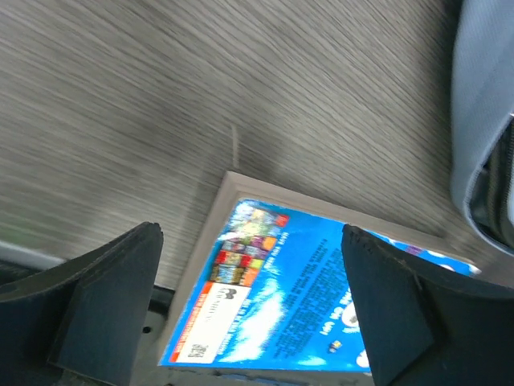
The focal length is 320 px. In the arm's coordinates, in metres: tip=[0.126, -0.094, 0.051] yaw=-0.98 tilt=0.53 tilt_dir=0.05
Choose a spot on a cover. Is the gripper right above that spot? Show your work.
Cover: pixel (270, 305)
Going straight down, the gripper lands at: (243, 220)
Error right in the picture ≈ 0.017 m
Error up in the picture ≈ -0.066 m
Picture right, in the arm's axes = (cos(yaw), sin(yaw)) = (cos(-0.98), sin(-0.98)) = (0.557, -0.830)
Picture up, in the arm's axes = (-sin(yaw), cos(yaw)) = (0.830, 0.557)
Move = error right × picture right + error up × picture up = 0.017 × (0.557, -0.830) + (-0.066) × (0.830, 0.557) = (-0.045, -0.051) m
Goal = tip + move = (0.126, -0.094) + (-0.045, -0.051) = (0.081, -0.145) m
Distance to move = √((-0.045)² + (-0.051)²) = 0.068 m
Lined up (within 0.02 m)? 0.068 ≥ 0.02, so no
